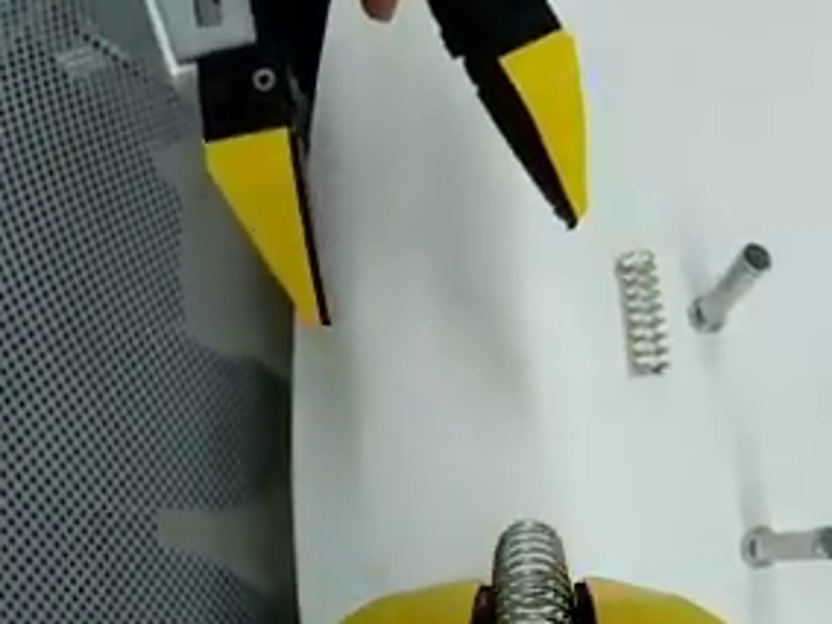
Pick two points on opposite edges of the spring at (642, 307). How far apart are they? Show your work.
Physical size ≈ 5.3 cm
Opposite edges: (635, 254), (651, 373)
Size in the image = √((651 − 635)² + (373 − 254)²) = 120 px
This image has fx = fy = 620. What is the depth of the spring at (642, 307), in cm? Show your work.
Distance = focal length × physical size ÷ size in the image = 620 × 5.3 ÷ 120 = 27.4 cm
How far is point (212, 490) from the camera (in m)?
0.231
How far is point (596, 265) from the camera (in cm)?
27.1
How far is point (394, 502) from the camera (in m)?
0.230
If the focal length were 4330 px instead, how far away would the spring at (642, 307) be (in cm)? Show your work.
Distance = focal length × physical size ÷ size in the image = 4330 × 5.3 ÷ 120 = 191.2 cm
